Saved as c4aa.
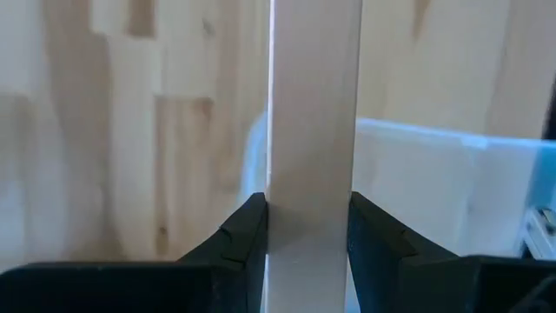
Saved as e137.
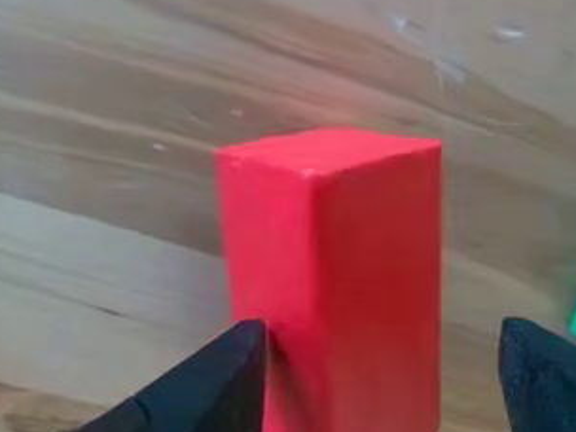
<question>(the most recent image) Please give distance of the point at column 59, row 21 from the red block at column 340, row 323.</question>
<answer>I get 7.9 cm.</answer>
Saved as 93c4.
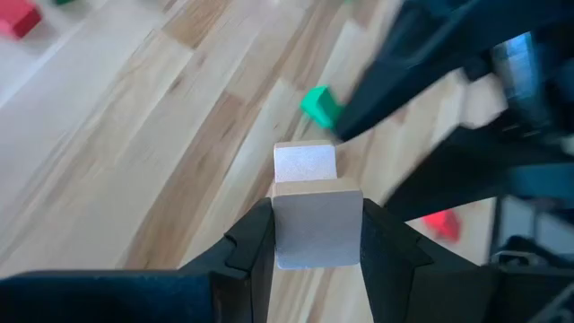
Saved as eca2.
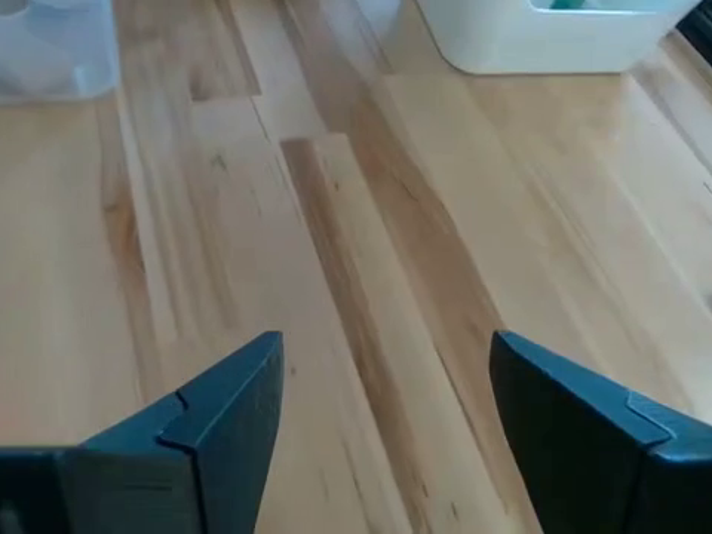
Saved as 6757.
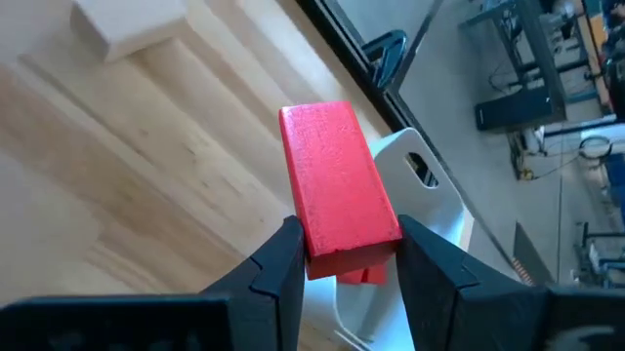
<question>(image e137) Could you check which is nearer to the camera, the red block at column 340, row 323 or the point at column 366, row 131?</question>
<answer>The red block at column 340, row 323, I think.</answer>
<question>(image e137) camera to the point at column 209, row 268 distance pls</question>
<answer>Roughly 13.8 cm from the viewpoint.</answer>
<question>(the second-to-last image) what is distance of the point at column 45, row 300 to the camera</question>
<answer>I'd say 22.2 cm.</answer>
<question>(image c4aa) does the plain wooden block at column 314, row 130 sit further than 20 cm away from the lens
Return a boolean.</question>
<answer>false</answer>
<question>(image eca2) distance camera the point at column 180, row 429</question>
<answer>6.3 cm or so.</answer>
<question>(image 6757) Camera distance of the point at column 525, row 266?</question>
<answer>317.0 cm, roughly.</answer>
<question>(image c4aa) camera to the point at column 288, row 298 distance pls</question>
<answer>9.9 cm.</answer>
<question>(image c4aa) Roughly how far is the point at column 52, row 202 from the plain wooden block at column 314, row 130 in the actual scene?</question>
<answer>approx 23.1 cm</answer>
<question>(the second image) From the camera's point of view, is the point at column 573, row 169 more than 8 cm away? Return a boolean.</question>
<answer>true</answer>
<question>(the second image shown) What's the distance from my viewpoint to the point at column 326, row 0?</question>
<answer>12.2 cm, roughly.</answer>
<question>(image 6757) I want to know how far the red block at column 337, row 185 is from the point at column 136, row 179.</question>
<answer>My estimate is 17.0 cm.</answer>
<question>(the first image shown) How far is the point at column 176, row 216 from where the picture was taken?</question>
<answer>Estimated at 22.6 cm.</answer>
